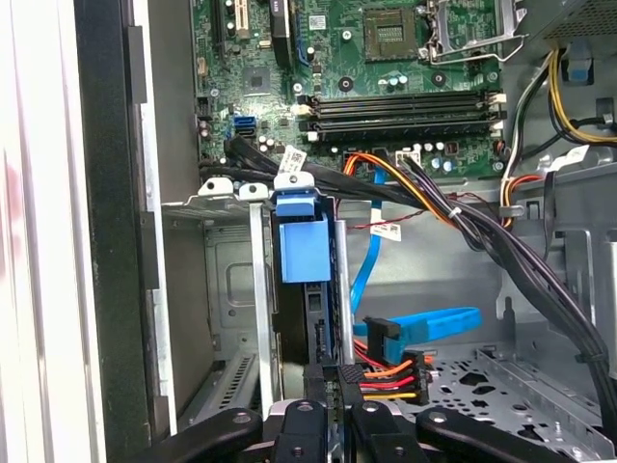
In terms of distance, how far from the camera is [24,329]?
0.326 metres

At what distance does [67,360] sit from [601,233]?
0.402m

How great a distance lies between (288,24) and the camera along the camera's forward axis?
239 mm

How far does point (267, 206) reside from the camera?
0.175 meters

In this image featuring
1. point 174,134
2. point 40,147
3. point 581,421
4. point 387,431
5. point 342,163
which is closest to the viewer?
point 387,431

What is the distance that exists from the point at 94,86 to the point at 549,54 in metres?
0.321

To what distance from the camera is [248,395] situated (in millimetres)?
226

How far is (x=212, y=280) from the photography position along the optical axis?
1.045 feet

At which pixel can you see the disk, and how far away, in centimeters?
(307,290), 17.1 centimeters

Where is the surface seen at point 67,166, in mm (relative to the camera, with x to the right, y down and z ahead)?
(-203, -59, 324)

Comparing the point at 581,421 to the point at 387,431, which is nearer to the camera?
the point at 387,431

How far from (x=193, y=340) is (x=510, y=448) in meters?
0.202

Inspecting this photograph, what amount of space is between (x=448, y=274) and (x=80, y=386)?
0.330 m

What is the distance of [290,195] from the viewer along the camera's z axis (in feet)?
0.553

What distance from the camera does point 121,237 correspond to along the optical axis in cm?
15.0

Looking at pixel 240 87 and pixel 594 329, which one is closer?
pixel 594 329

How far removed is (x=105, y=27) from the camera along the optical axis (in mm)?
149

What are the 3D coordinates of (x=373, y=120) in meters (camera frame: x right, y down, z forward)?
(0.053, -0.091, 0.301)
